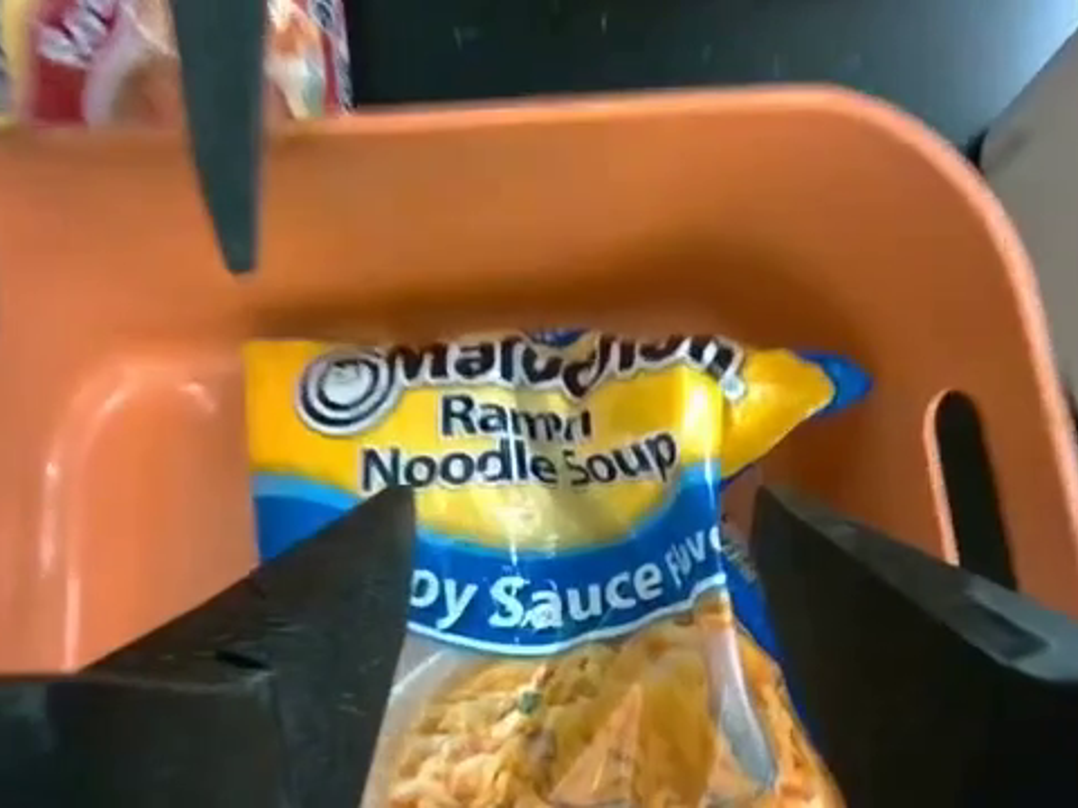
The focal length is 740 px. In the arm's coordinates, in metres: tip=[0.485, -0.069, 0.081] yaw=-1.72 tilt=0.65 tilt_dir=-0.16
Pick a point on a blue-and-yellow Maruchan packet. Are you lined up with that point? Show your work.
Blue-and-yellow Maruchan packet: pixel (589, 692)
Where the gripper would land if lowered straight down: (587, 541)
Error right in the image ≈ 0.000 m
Error up in the image ≈ -0.025 m
Image right, in the arm's axes = (cos(yaw), sin(yaw)) = (cos(-1.72), sin(-1.72)) = (-0.149, -0.989)
Image up, in the arm's axes = (-sin(yaw), cos(yaw)) = (0.989, -0.149)
Move = error right * image right + error up * image up = 0.000 * (-0.149, -0.989) + (-0.025) * (0.989, -0.149) = (-0.025, 0.004) m
New position = tip + move = (0.485, -0.069) + (-0.025, 0.004) = (0.460, -0.065) m
Distance to move = sqrt((-0.025)^2 + 0.004^2) = 0.025 m
Lined up (within 0.02 m)? 0.025 >= 0.02, so no
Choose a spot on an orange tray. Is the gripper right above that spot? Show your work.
Orange tray: pixel (769, 216)
Where the gripper would land if lowered straight down: (587, 541)
Error right in the image ≈ 0.034 m
Error up in the image ≈ 0.060 m
Image right, in the arm's axes = (cos(yaw), sin(yaw)) = (cos(-1.72), sin(-1.72)) = (-0.149, -0.989)
Image up, in the arm's axes = (-sin(yaw), cos(yaw)) = (0.989, -0.149)
Move = error right * image right + error up * image up = 0.034 * (-0.149, -0.989) + 0.060 * (0.989, -0.149) = (0.054, -0.043) m
New position = tip + move = (0.485, -0.069) + (0.054, -0.043) = (0.539, -0.112) m
Distance to move = sqrt(0.054^2 + (-0.043)^2) = 0.069 m
Lined up (within 0.02 m)? 0.069 >= 0.02, so no
